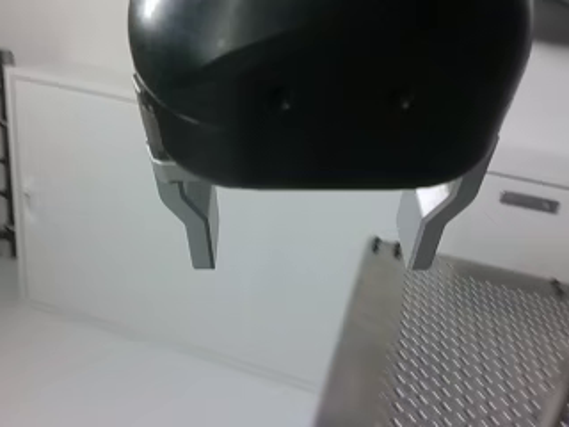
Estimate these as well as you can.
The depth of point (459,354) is 2 feet.
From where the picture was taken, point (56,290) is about 5 feet away.
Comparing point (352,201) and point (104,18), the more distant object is point (104,18).
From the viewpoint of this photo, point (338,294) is 4 feet away.
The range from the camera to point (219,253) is 5 feet.
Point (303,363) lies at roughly 5 feet from the camera.
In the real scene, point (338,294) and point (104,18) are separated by 3 feet, point to point.
